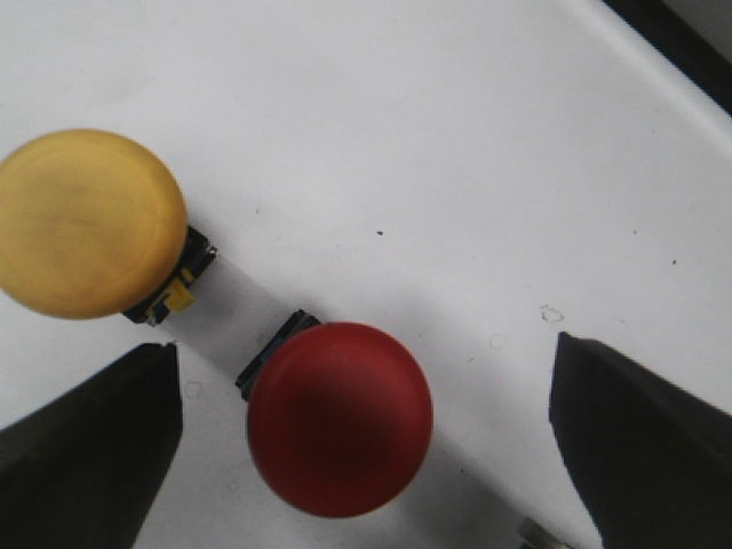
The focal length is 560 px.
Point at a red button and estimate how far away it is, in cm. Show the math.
Location: (339, 423)
Edges: (340, 323), (340, 516)
Size in pixels = 516 - 323 = 193 px
Actual size: about 3.9 cm
Depth = focal length * actual size / size in pixels = 560 * 3.9 / 193 = 11.3 cm
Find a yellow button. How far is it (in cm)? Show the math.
Location: (95, 222)
Edges: (93, 130), (93, 317)
Size in pixels = 317 - 130 = 187 px
Actual size: about 3.8 cm
Depth = focal length * actual size / size in pixels = 560 * 3.8 / 187 = 11.4 cm
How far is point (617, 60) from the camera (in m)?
0.233
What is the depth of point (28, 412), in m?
0.173
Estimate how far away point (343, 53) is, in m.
0.209
